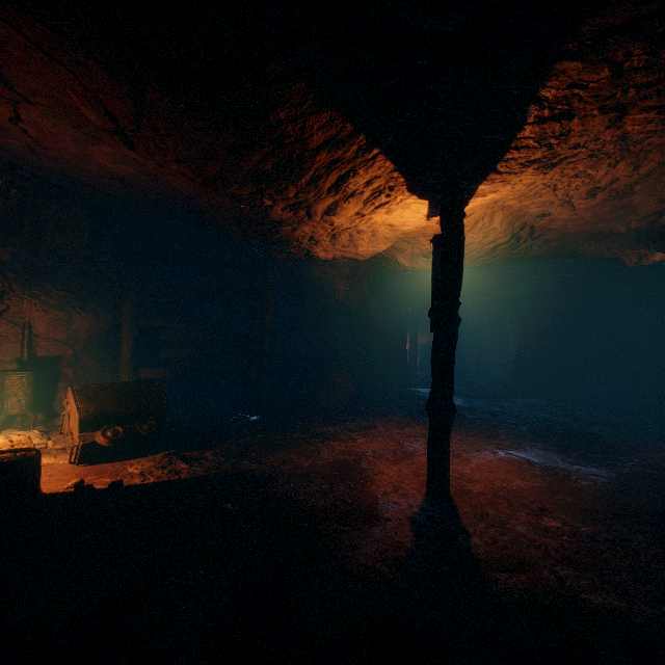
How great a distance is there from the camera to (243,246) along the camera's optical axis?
852 centimetres

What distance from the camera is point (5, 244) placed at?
7.12 m

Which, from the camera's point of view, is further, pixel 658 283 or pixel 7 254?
pixel 658 283

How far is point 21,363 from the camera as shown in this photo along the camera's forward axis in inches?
296

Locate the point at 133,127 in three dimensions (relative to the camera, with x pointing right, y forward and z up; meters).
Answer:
(-2.15, 3.59, 2.21)

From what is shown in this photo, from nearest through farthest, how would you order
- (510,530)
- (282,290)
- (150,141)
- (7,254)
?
(150,141)
(510,530)
(7,254)
(282,290)

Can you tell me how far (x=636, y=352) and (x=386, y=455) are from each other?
44.7 feet

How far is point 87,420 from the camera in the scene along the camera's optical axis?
5.66 meters

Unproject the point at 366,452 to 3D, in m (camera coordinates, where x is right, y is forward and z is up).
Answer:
(0.68, 6.73, -2.43)

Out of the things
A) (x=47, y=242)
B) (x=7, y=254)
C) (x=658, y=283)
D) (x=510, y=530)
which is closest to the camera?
(x=510, y=530)

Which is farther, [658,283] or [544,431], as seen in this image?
[658,283]

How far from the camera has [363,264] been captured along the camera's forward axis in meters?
10.9

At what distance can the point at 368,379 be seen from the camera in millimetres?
13133

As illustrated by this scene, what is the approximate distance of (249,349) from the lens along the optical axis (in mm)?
9430

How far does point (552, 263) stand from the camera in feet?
37.9

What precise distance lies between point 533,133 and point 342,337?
33.7 feet

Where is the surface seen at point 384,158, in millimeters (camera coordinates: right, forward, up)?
(728, 4613, 2415)

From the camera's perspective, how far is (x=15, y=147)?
17.7 feet

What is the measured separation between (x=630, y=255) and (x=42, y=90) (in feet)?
38.6

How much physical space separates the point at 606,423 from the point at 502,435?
474 cm

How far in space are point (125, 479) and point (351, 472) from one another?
3659mm

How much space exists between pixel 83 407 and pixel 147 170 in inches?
161

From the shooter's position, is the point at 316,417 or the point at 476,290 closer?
the point at 316,417
